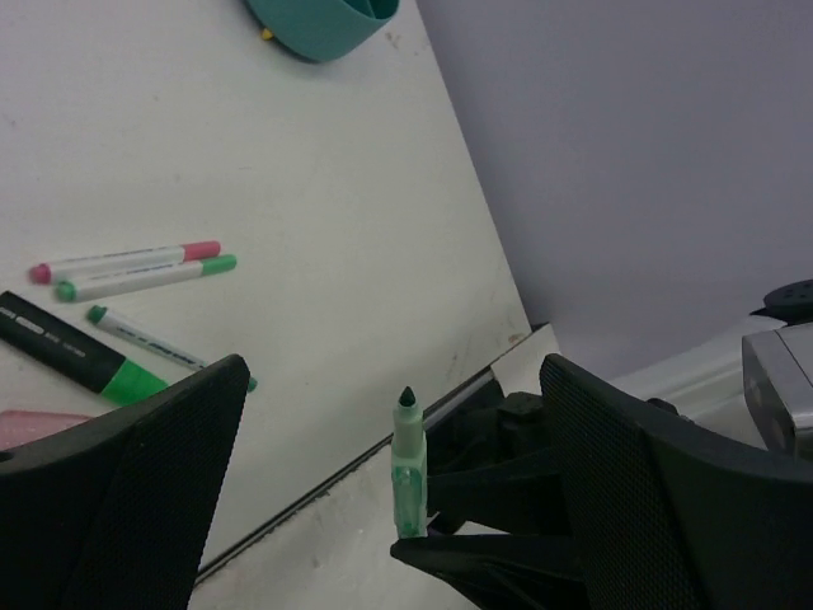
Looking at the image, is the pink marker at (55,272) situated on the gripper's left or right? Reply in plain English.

To reach the pink marker at (55,272), the hand has to go left.

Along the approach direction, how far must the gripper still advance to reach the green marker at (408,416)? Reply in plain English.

Projected onto the approach axis, the distance from the fingertips to the green marker at (408,416) comes to 0.7 cm.

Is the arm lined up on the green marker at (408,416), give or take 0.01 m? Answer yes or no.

No.

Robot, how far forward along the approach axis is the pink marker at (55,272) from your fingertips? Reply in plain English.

The axial distance from the jaws to the pink marker at (55,272) is 13.4 cm.

